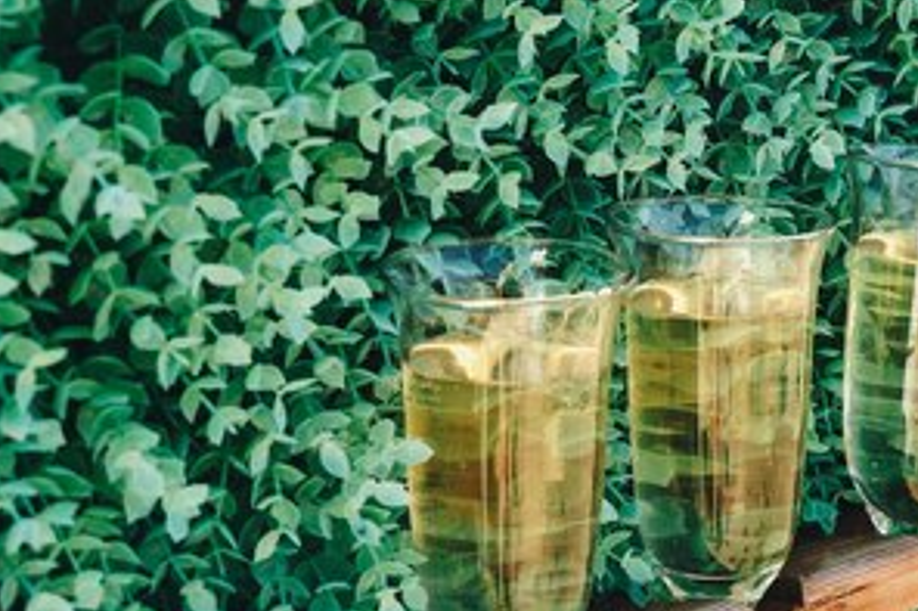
The estimated depth of the glass rim at (x=528, y=246) from the camera is 67.9 centimeters.
The distance from the camera to the champagne flute at (x=510, y=572) is 66.6 centimeters.
The point at (x=770, y=258) appears at a camera distance of 69.0 centimeters.
The image puts the point at (x=79, y=35) at a depth of 63.4 centimeters.
